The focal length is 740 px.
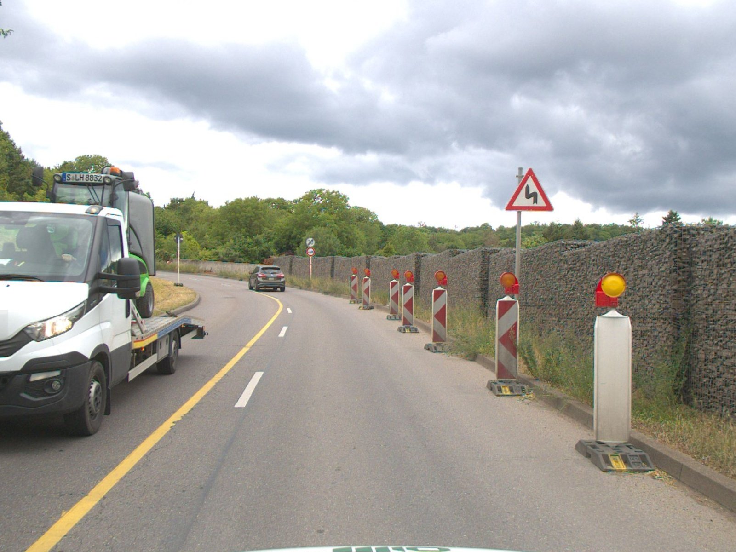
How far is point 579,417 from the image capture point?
8.09m

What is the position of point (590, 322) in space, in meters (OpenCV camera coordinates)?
(3.25, 0.64, 10.92)

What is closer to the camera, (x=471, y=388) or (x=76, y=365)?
(x=76, y=365)

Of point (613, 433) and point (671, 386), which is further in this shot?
point (671, 386)

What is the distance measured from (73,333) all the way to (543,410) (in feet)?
17.1

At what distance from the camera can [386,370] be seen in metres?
11.9

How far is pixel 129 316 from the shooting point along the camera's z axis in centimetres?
807

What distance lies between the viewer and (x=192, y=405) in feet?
28.3

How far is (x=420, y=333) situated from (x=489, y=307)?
1990 mm

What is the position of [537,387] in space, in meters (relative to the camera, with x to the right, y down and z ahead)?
(2.05, 1.28, 9.06)

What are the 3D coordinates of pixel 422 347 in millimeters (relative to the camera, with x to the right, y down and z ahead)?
(1120, 1427, 15483)

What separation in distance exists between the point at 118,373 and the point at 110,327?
618mm

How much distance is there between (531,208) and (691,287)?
16.0 ft

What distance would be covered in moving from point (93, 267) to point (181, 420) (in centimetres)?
201

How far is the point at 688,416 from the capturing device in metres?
7.65

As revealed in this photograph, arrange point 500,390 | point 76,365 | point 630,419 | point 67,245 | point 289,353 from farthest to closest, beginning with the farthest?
point 289,353, point 500,390, point 67,245, point 76,365, point 630,419

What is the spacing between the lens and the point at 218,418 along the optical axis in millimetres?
7841

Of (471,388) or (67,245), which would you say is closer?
(67,245)

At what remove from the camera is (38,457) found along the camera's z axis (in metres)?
6.22

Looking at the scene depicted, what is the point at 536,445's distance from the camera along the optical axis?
6.84 metres

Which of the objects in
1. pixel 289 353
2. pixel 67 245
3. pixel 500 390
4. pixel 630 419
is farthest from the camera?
pixel 289 353

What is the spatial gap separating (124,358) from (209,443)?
1951 mm

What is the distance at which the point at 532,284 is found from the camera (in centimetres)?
1407
